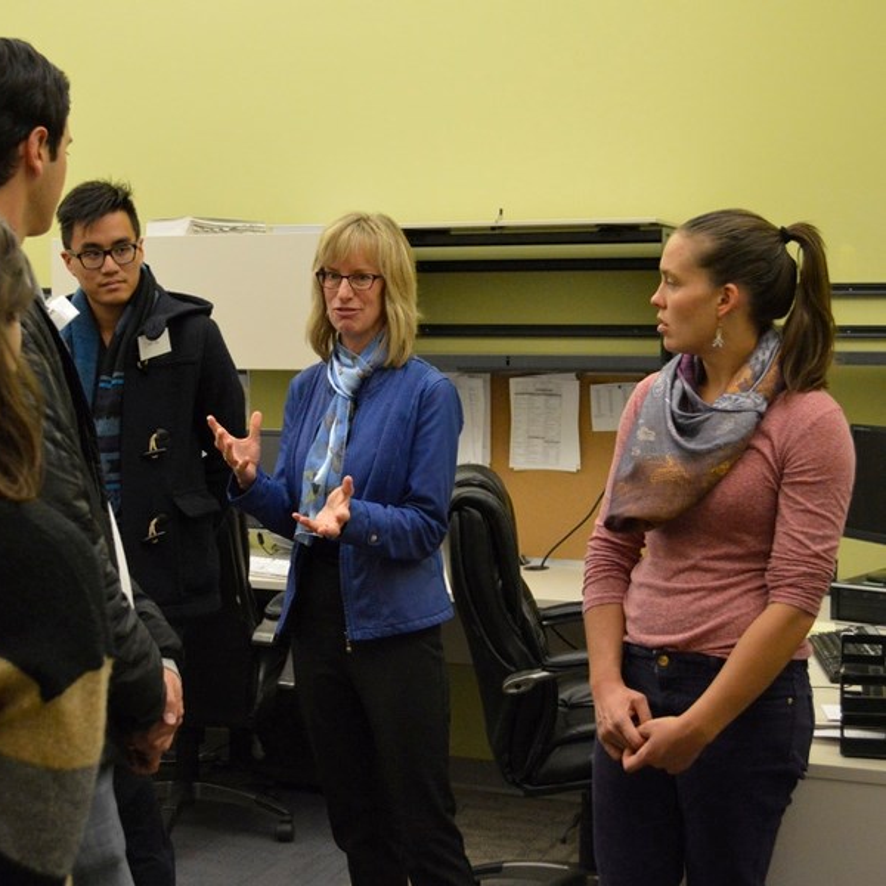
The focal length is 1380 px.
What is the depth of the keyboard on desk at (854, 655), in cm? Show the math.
Edge pixels: (812, 653), (885, 653)
Actual size ≈ 14.9 cm
Size in pixels = 885 - 812 = 73 px
Depth = focal length × actual size / size in pixels = 1380 × 14.9 / 73 = 281.7 cm
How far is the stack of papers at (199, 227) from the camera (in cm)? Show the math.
Edge pixels: (145, 229), (265, 224)
Actual size ≈ 34.3 cm
Size in pixels = √((265 - 145)² + (229 - 224)²) = 120 px
Depth = focal length × actual size / size in pixels = 1380 × 34.3 / 120 = 394.4 cm
